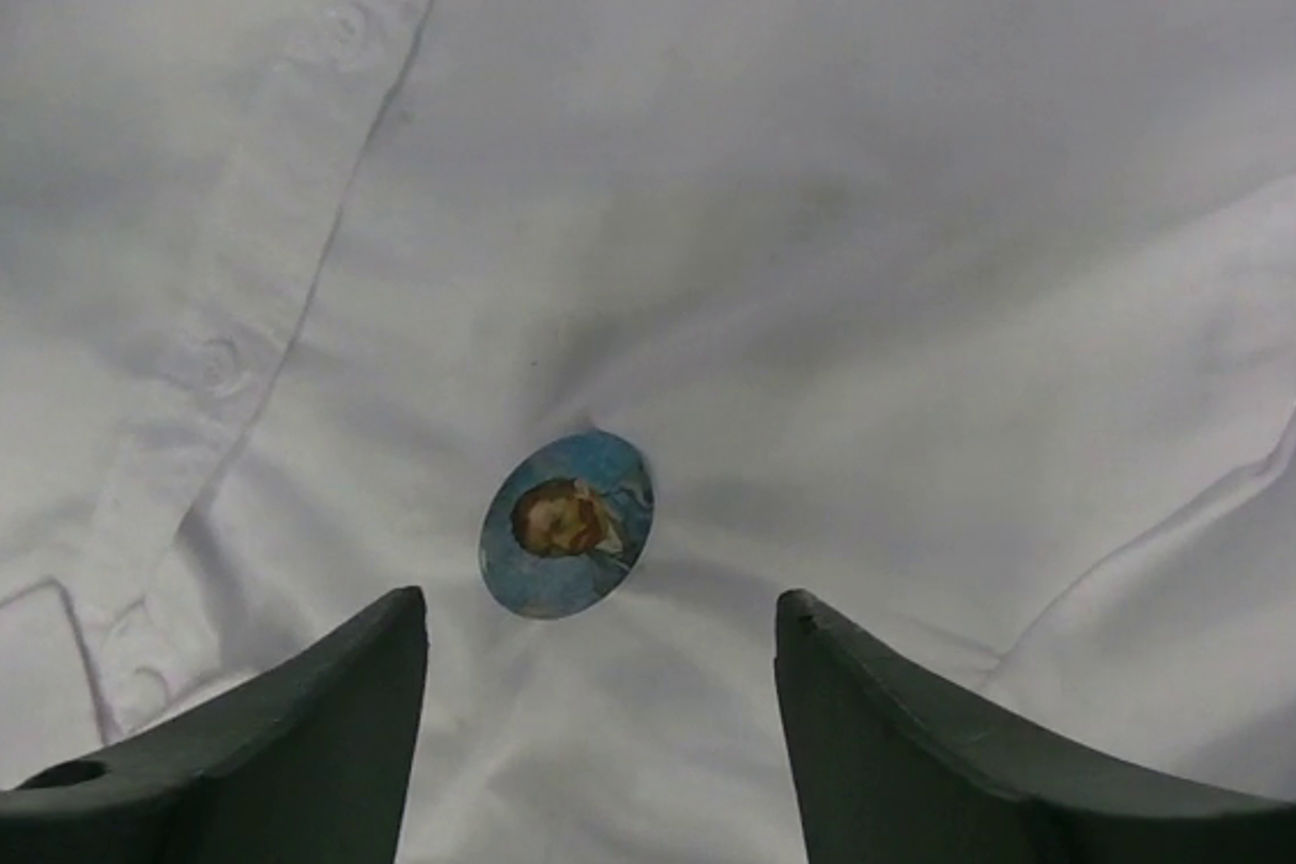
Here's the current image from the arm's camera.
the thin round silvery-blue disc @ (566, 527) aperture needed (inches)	1.7
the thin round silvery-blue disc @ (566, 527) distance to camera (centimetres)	18.5
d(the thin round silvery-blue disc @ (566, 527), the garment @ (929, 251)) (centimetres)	9.1
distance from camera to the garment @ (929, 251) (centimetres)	17.8
